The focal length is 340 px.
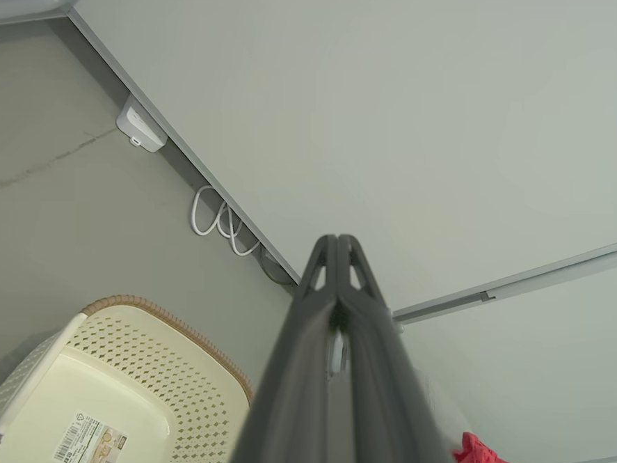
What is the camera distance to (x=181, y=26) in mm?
578

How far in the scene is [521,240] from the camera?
0.72 metres

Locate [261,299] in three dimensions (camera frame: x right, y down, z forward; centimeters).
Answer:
(-11.4, 16.9, 86.7)

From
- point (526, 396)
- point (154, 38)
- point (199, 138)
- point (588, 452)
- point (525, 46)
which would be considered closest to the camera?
point (525, 46)

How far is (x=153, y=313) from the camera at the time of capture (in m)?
0.44

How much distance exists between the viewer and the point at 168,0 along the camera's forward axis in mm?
556

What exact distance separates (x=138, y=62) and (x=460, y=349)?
3.507ft

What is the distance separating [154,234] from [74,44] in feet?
1.29

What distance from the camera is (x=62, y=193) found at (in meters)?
0.55

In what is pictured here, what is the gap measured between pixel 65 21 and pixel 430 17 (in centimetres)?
67.7

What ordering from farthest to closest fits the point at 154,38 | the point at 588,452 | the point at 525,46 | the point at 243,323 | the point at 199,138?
the point at 588,452, the point at 243,323, the point at 199,138, the point at 154,38, the point at 525,46

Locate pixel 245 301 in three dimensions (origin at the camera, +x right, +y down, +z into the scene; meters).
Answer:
(-0.146, 0.163, 0.814)

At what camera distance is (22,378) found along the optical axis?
31.1cm

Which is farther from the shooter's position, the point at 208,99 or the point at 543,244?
the point at 543,244

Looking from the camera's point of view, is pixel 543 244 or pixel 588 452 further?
pixel 588 452

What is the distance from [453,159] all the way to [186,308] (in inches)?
23.13

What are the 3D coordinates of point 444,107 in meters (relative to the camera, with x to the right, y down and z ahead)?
(0.243, -0.224, 0.583)

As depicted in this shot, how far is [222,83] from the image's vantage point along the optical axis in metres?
0.62

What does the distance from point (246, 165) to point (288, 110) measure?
0.501 feet

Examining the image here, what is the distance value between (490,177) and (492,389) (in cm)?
80.9

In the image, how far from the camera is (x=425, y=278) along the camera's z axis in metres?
0.84

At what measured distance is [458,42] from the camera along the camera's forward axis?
51.8 centimetres

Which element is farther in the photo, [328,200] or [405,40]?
[328,200]
